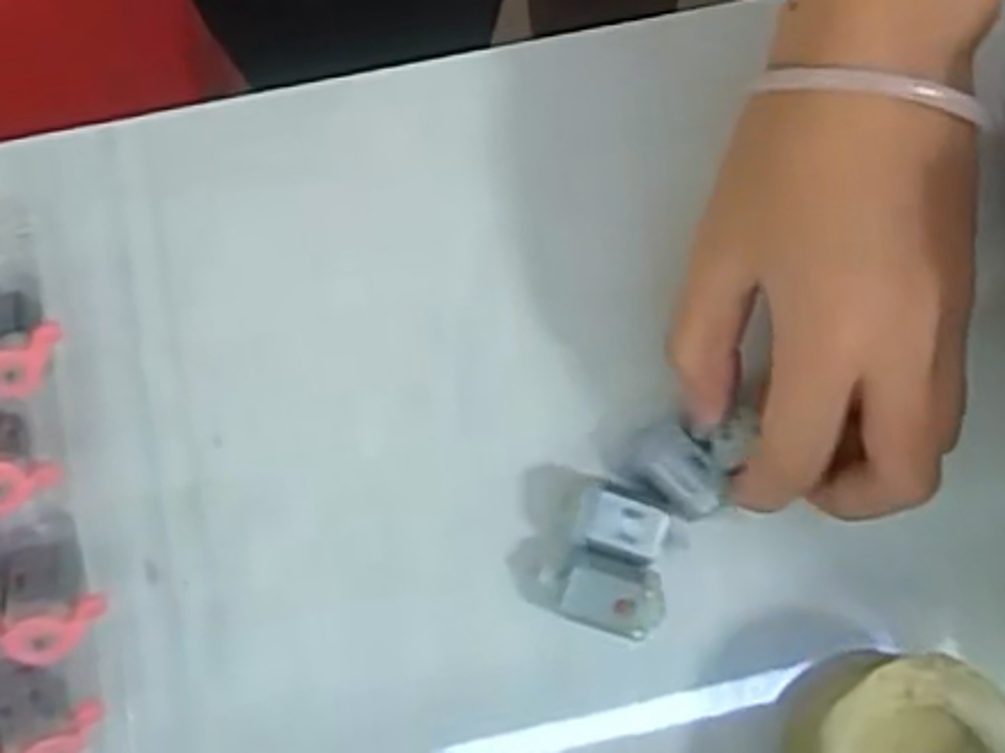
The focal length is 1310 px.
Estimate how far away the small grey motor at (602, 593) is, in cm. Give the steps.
Edge pixels: (557, 577), (664, 610)
Actual span: about 3.1 cm
Span in pixels = sqrt((664 - 557)^2 + (610 - 577)^2) = 112 px
Distance = focal length * actual span / span in pixels = 1310 * 3.1 / 112 = 36.3 cm
